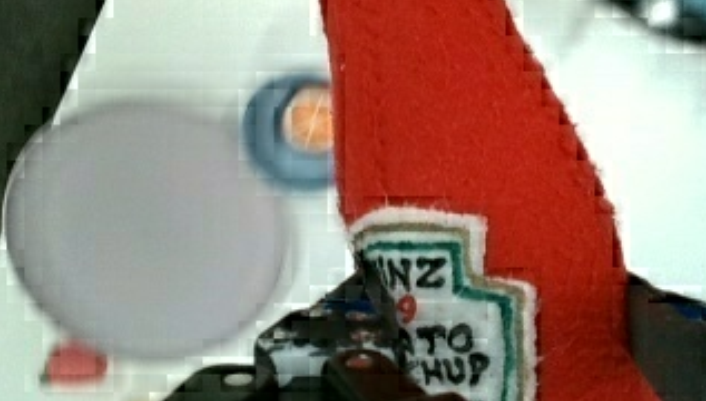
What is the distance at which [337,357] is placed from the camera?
11.2cm

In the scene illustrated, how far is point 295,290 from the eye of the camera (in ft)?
1.824

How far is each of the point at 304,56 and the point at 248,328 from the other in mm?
224

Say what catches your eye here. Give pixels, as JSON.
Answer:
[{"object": "ketchup", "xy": [439, 134]}]

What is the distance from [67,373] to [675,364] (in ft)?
1.676

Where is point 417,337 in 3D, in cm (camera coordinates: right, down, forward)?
(1.3, 2.8, 14.3)

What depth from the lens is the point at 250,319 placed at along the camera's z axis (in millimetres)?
552

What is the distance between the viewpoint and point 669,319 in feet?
0.449

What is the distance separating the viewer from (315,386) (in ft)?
0.366

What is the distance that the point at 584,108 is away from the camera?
22.76 inches

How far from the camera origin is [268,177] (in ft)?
1.818

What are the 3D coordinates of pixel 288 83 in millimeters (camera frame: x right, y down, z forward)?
(-53, -95, 558)

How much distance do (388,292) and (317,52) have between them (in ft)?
1.462

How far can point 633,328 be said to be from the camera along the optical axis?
155 millimetres
